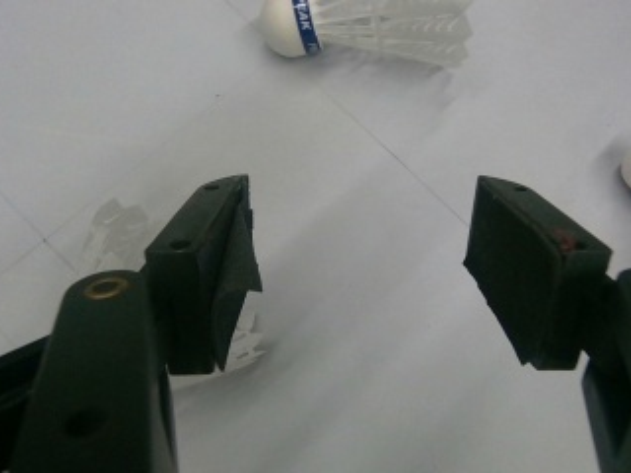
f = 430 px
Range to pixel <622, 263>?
18 centimetres or so.
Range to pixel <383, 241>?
17 centimetres or so.
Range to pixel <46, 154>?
17 centimetres or so.
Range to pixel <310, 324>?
16 centimetres or so.
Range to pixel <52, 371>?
6 centimetres or so.
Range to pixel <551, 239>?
8 centimetres or so.
